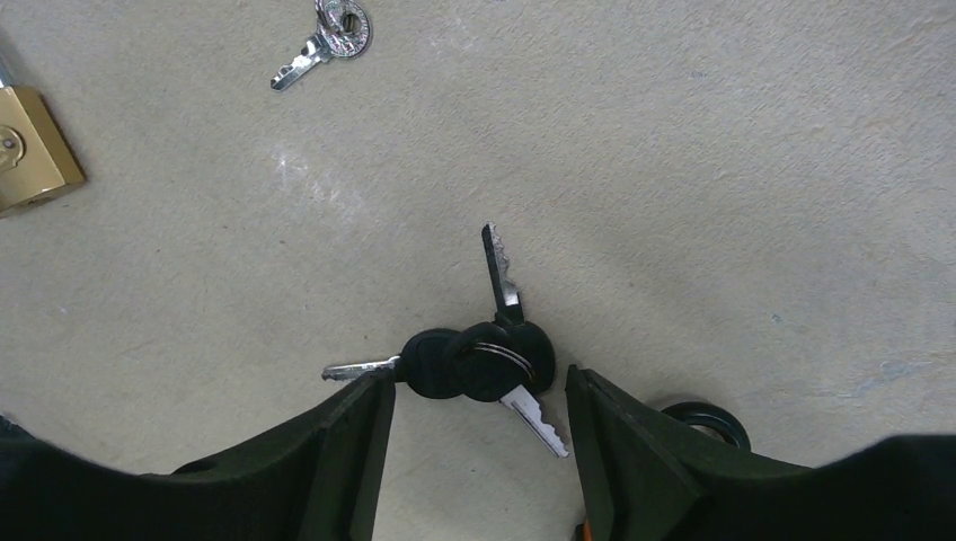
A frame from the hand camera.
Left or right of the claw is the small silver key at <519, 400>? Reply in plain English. The small silver key at <519, 400> is positioned to the gripper's right.
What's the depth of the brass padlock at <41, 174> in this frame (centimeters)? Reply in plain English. The brass padlock at <41, 174> lies at roughly 15.0 centimetres from the camera.
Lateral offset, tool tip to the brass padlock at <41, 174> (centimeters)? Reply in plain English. With respect to the gripper tips, the lateral displacement of the brass padlock at <41, 174> is 13.6 centimetres left.
